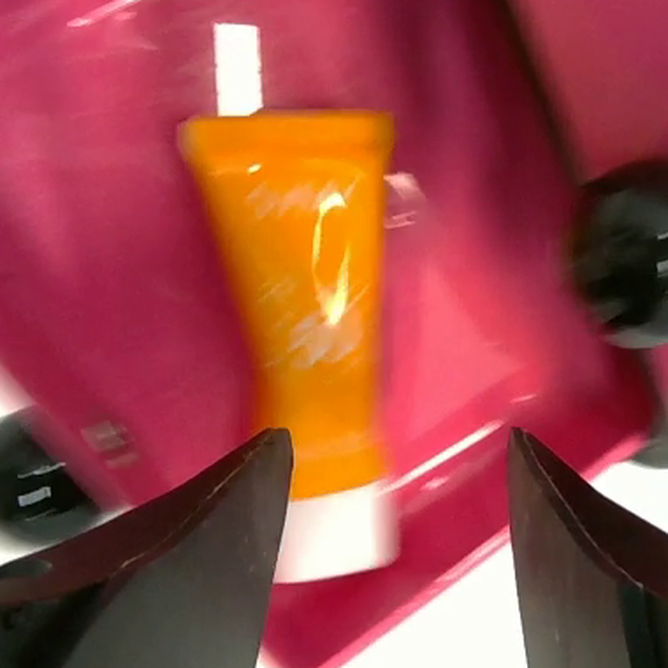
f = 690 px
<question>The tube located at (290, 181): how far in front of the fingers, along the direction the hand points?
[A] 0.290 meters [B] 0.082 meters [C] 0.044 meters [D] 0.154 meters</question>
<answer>C</answer>
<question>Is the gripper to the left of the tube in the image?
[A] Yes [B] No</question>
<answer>B</answer>
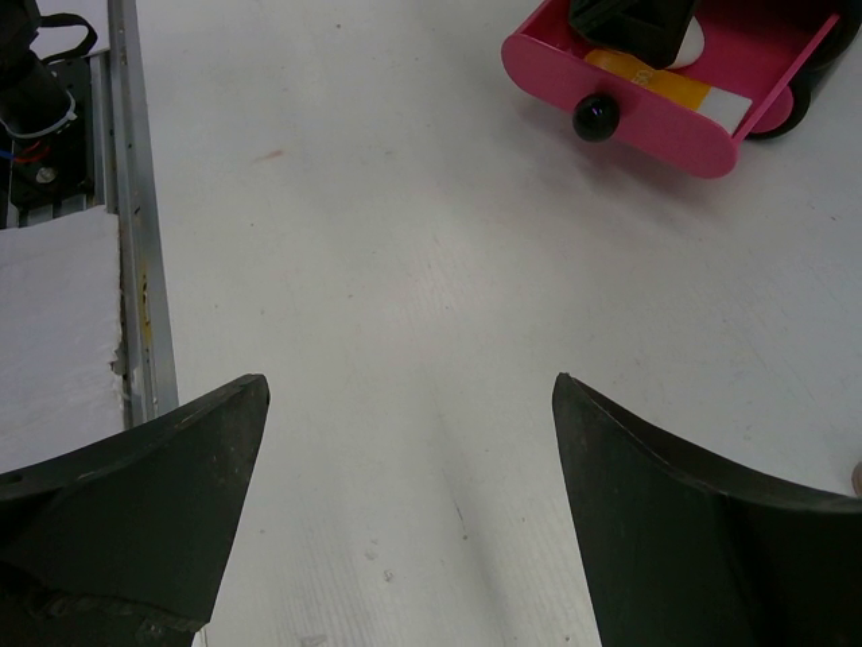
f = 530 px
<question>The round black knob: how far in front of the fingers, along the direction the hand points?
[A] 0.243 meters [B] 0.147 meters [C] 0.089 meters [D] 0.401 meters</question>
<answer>A</answer>
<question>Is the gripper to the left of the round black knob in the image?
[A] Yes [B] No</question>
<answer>A</answer>
